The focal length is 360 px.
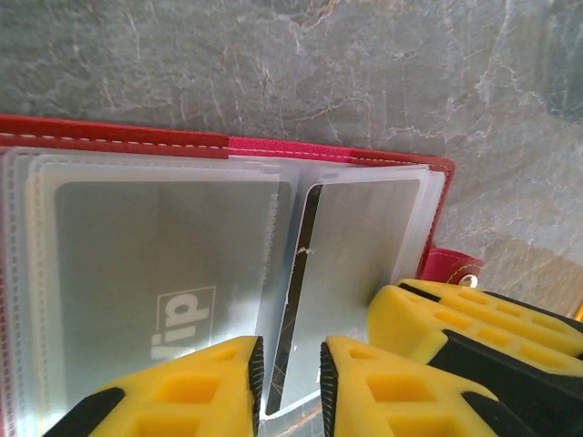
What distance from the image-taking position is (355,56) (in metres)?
0.104

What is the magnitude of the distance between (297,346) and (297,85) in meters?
0.083

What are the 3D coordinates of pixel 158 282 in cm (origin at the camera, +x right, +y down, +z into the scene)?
(-3.1, 1.5, 8.5)

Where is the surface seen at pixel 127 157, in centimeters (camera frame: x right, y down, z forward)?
(-3.3, -1.3, 7.4)

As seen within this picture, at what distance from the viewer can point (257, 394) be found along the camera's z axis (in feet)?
0.301

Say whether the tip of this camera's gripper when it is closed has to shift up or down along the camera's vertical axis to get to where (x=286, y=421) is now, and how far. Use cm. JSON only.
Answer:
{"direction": "down", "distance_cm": 5.2}

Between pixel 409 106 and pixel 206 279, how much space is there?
8.9 centimetres

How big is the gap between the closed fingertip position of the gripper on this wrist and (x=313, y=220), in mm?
37

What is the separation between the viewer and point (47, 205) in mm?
68

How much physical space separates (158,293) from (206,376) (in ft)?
0.084

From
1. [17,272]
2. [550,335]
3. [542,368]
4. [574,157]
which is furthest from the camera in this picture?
[574,157]

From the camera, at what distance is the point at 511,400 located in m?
0.088

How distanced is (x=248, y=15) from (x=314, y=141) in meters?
0.038

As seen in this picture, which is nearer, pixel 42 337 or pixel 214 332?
pixel 42 337

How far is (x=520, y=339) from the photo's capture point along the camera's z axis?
0.106 m

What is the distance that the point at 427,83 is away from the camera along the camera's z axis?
125mm

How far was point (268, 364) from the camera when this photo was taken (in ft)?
0.382

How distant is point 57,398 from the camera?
8.1 centimetres

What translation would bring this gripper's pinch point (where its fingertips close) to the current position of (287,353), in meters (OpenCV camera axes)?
(-0.001, 0.010, 0.026)

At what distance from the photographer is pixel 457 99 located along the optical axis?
0.138 metres

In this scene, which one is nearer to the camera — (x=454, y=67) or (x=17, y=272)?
(x=17, y=272)

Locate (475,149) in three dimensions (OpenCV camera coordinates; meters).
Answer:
(0.083, -0.031, 0.158)

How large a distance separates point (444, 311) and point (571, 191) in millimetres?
201

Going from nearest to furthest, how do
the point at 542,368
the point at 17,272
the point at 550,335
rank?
the point at 17,272
the point at 542,368
the point at 550,335

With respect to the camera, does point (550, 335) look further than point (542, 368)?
Yes

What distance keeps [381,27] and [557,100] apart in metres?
0.138

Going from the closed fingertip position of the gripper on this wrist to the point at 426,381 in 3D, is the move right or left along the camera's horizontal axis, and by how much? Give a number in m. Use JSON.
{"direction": "right", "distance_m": 0.025}
